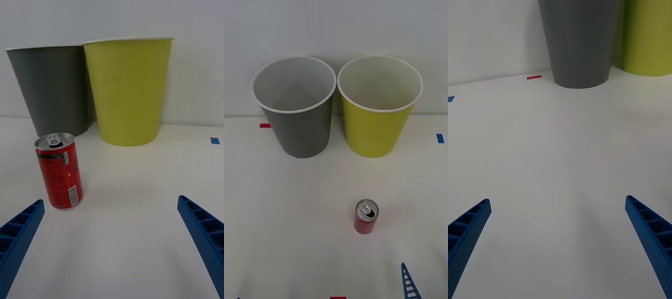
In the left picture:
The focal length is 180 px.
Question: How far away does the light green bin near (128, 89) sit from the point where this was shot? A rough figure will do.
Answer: 38 cm

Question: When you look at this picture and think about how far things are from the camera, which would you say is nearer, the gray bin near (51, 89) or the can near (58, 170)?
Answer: the can

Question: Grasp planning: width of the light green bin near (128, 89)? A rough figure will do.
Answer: 16 cm

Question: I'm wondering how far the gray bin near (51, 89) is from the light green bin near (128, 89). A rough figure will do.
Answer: 19 cm

